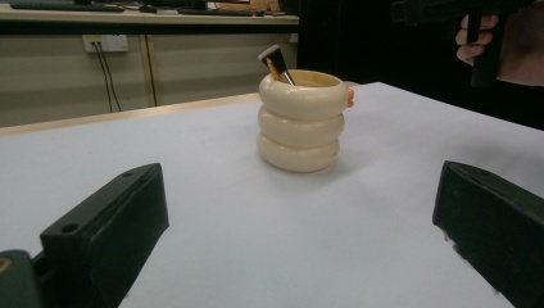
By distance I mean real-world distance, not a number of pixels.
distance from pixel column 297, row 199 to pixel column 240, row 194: 57 mm
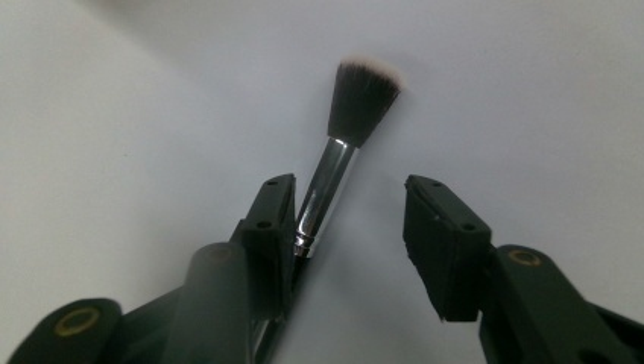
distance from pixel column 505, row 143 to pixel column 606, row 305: 68 mm
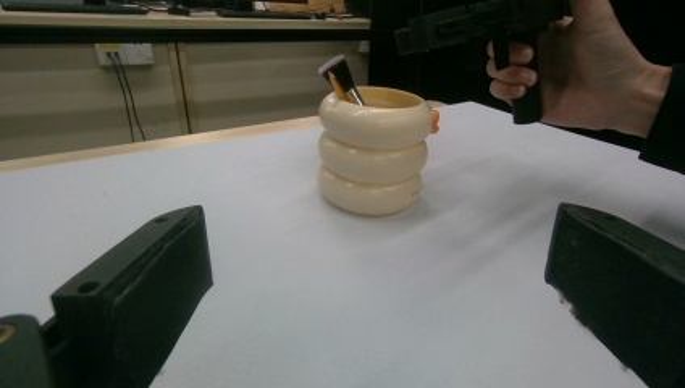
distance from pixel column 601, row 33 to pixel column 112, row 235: 416 mm
